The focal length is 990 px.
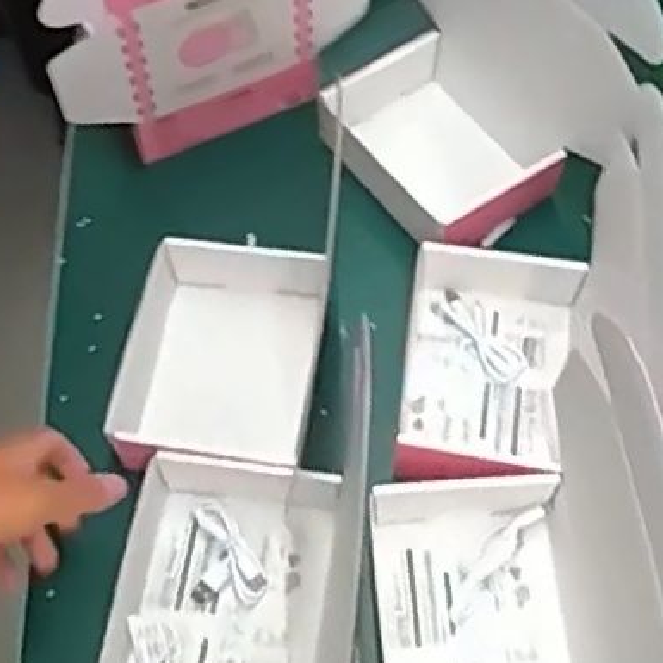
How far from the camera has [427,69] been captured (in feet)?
2.69

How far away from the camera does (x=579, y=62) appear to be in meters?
0.83

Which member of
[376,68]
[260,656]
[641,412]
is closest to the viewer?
[641,412]

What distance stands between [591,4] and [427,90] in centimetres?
22.7

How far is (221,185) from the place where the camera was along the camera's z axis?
32.15 inches

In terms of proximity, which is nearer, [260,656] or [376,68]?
[260,656]

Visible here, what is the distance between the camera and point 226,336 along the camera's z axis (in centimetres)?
75.1

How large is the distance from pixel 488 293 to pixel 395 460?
0.559ft

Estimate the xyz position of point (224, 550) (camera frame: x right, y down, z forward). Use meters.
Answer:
(-0.068, 0.138, 0.650)

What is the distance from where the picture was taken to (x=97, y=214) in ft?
2.61

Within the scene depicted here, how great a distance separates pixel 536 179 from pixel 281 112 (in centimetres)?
22.1

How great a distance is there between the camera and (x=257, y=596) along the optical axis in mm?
653

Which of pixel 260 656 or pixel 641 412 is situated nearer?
pixel 641 412

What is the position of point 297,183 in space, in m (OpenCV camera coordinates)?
(-0.028, -0.124, 0.819)

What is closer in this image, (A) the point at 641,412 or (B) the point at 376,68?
(A) the point at 641,412

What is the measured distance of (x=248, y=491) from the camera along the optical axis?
2.257ft

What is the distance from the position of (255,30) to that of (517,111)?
29.0 centimetres

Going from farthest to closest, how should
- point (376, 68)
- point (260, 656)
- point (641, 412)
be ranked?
1. point (376, 68)
2. point (260, 656)
3. point (641, 412)

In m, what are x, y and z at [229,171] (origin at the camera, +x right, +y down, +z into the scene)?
(-0.083, -0.133, 0.817)

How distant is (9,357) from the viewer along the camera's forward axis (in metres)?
1.94

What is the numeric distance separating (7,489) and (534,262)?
15.25 inches

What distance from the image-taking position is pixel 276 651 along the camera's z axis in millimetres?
642

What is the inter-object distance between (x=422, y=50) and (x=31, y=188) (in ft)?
3.74
